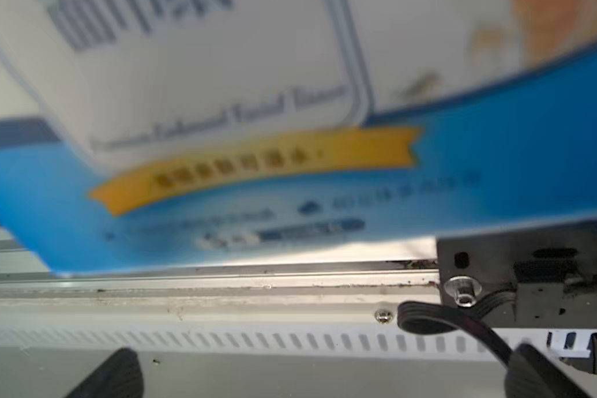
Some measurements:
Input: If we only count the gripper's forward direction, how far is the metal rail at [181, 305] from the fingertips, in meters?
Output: roughly 0.106 meters
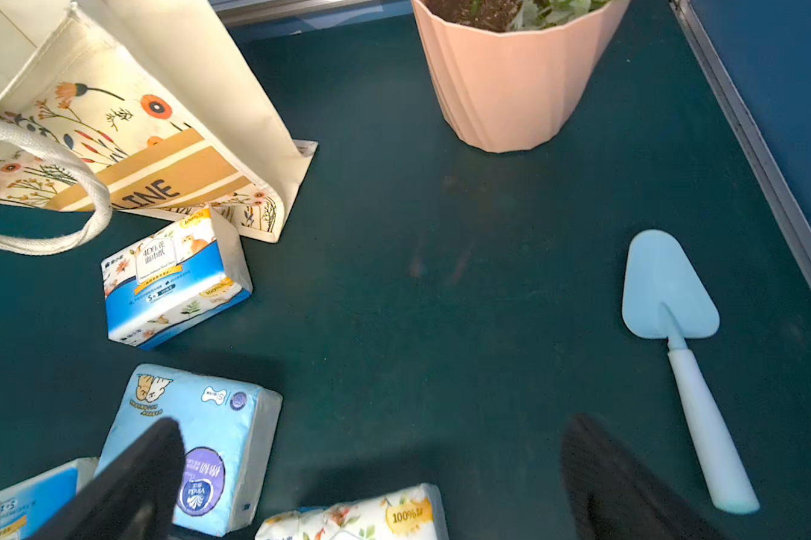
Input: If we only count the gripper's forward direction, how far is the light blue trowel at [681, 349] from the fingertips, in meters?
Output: roughly 0.197 meters
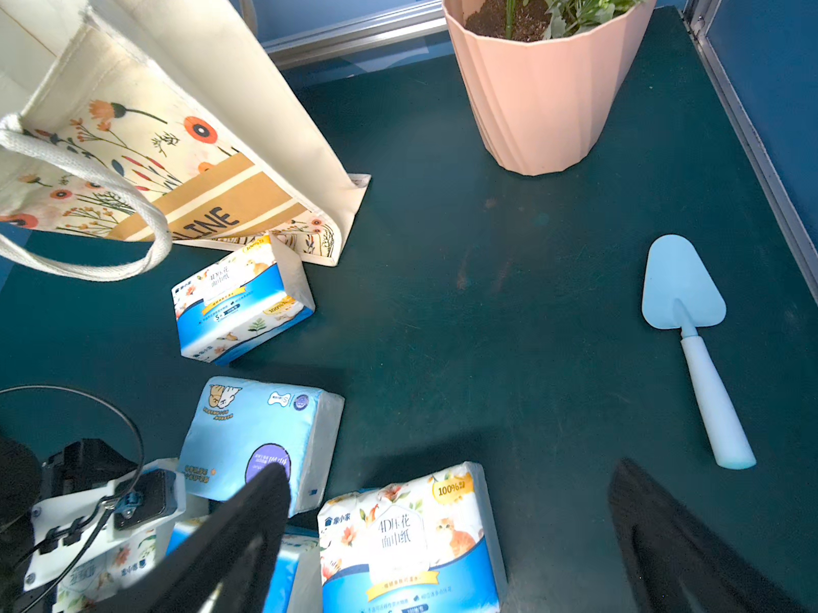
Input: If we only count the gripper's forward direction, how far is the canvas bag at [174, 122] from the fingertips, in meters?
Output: roughly 0.259 meters
